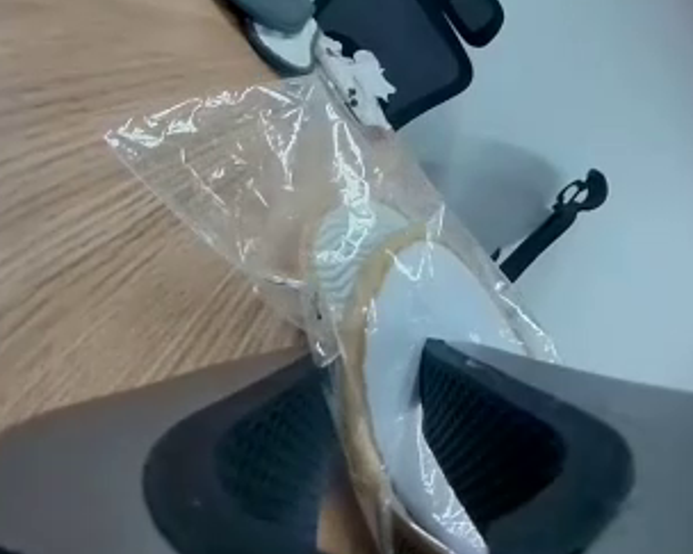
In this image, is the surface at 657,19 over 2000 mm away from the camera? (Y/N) N
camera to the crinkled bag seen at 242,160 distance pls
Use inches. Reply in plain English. From where the picture was taken, the crinkled bag seen at 242,160 is about 7.2 in away.
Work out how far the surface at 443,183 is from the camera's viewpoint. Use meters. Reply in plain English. The distance between the lens and the surface at 443,183 is 1.468 m.
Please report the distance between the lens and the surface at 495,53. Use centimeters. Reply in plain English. In camera coordinates, the surface at 495,53 has a depth of 111.0 cm.
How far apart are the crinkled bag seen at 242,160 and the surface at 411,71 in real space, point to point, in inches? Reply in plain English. As the crow flies, the crinkled bag seen at 242,160 to the surface at 411,71 is 35.5 in.
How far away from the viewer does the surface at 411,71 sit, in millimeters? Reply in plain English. The range from the camera to the surface at 411,71 is 867 mm.
